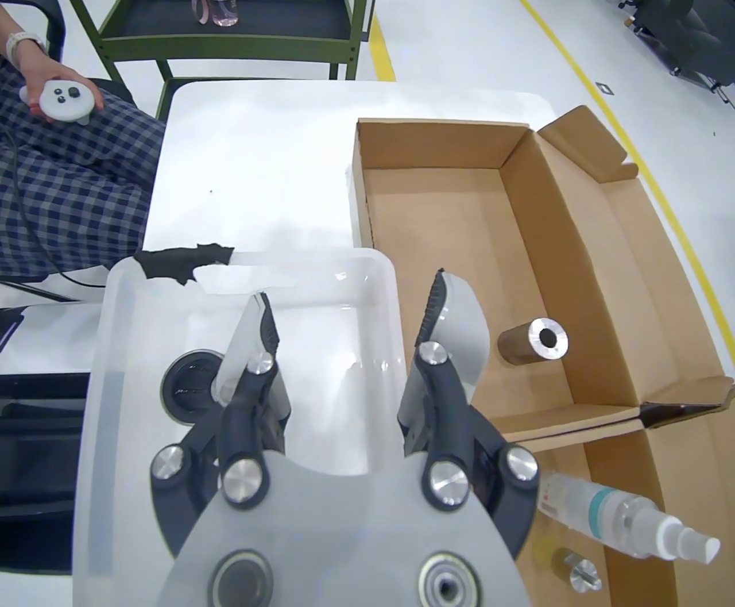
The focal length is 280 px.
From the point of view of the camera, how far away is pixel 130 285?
0.626ft

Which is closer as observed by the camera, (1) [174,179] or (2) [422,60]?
(1) [174,179]

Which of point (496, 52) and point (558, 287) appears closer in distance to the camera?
point (558, 287)

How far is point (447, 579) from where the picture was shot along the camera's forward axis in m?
0.044

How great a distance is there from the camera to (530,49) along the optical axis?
1.743m

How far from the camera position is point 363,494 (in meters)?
0.056

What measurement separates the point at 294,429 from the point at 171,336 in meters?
0.147

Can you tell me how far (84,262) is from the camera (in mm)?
408

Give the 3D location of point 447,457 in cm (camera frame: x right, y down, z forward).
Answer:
(2.1, 3.8, 6.2)

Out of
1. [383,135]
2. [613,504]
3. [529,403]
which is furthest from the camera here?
[383,135]

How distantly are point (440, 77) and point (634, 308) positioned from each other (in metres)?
1.679

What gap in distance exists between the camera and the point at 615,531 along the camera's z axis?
0.158 metres

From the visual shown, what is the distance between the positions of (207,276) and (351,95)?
356 mm

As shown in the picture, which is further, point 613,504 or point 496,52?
point 496,52

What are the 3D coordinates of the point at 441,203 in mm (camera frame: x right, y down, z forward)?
(105, -111, 341)

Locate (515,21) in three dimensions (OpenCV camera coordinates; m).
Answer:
(1.198, -2.032, 1.874)

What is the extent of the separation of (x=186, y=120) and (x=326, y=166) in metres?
0.201

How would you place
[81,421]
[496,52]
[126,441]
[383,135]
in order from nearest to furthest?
1. [126,441]
2. [383,135]
3. [81,421]
4. [496,52]

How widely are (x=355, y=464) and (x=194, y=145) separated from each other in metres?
0.414

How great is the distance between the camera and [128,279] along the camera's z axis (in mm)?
189

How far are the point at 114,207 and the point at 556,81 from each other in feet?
7.858

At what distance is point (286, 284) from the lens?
0.237m

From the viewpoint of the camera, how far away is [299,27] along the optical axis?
0.735 metres
